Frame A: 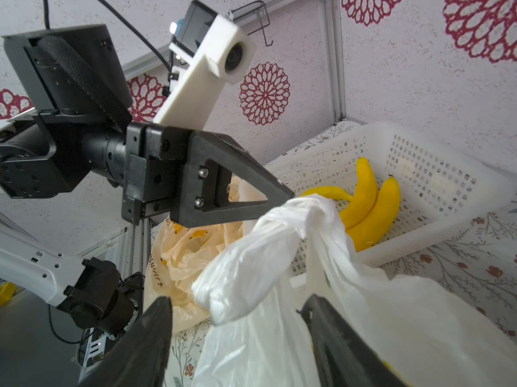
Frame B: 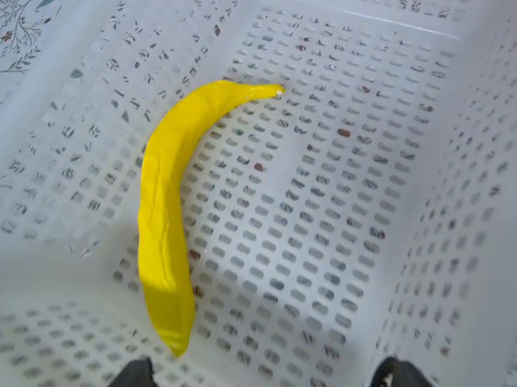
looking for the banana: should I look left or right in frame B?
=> left
